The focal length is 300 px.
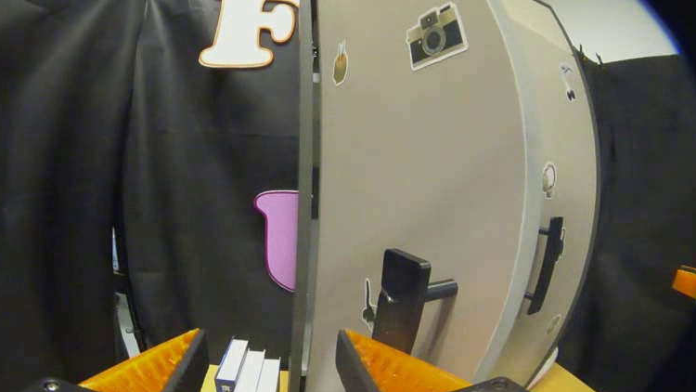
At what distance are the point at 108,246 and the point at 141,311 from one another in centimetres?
24.7

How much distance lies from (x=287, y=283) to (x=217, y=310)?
0.713 ft

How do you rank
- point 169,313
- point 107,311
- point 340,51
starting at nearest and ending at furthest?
point 340,51 → point 107,311 → point 169,313

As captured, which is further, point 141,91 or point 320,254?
point 141,91

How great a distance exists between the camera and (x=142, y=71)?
541mm

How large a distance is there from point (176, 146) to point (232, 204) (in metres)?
0.217

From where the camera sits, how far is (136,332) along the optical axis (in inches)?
23.05

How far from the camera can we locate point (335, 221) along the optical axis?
290mm

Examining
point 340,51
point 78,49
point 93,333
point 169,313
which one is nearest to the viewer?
point 340,51

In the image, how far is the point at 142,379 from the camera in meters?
0.067

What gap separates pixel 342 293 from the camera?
269mm

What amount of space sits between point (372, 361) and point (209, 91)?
2.331 feet

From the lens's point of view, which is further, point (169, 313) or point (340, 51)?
point (169, 313)

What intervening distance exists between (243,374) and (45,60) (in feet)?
2.419

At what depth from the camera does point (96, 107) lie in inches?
16.41

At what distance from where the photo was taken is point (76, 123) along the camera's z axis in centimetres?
36.0

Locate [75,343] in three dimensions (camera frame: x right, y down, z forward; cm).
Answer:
(-51.1, 33.9, 32.5)

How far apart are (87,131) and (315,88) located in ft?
1.531

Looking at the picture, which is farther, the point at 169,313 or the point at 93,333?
the point at 169,313

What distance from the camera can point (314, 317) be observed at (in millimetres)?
335

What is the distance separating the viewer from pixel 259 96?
63.8 centimetres

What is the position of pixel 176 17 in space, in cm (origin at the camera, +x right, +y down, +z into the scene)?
(-41.4, -56.1, 56.1)

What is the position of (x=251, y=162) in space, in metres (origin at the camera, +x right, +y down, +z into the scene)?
(-0.224, -0.093, 0.669)
